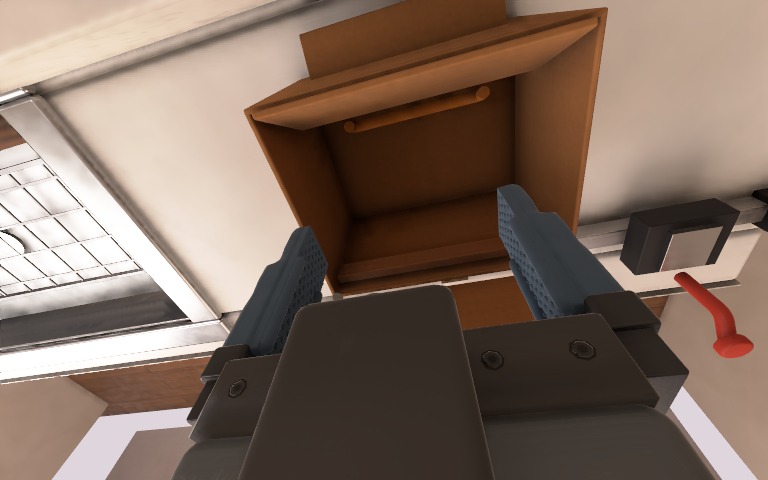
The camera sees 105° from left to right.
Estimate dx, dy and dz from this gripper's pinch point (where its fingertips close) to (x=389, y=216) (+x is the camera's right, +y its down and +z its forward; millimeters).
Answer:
(-2, -32, 321)

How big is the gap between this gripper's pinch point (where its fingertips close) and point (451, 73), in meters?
0.152

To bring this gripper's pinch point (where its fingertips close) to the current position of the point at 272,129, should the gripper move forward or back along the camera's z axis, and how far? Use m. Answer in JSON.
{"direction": "forward", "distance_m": 0.117}

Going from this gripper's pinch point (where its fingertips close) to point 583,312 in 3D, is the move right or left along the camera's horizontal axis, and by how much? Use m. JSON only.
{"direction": "right", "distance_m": 0.044}

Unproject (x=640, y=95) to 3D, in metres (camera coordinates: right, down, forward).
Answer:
(0.331, -0.186, 0.385)

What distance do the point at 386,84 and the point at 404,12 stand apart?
13.3cm

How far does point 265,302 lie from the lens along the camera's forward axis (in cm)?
11.3

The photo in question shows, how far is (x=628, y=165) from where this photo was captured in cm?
43.8

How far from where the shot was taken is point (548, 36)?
7.92 inches

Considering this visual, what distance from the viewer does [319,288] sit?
15.4 centimetres

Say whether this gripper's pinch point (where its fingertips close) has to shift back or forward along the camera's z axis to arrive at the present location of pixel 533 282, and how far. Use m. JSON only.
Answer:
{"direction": "back", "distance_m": 0.045}

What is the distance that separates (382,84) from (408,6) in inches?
5.43

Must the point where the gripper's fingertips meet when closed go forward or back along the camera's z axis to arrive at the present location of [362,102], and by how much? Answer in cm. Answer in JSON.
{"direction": "forward", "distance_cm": 10.6}

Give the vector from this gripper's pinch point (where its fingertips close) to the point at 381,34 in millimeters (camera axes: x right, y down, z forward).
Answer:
(-13, -203, 145)

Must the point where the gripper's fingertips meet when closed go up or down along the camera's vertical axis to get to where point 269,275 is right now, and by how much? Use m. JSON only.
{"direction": "down", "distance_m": 0.021}

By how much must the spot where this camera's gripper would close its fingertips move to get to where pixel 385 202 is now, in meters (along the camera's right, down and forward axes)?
(-0.008, -0.055, 0.321)

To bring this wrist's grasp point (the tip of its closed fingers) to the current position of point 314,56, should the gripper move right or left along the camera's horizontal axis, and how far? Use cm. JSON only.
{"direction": "left", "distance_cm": 8.4}

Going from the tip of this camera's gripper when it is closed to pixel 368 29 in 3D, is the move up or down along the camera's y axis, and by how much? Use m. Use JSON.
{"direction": "up", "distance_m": 0.208}

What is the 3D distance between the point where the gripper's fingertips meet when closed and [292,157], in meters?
0.199

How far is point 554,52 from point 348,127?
0.201 m
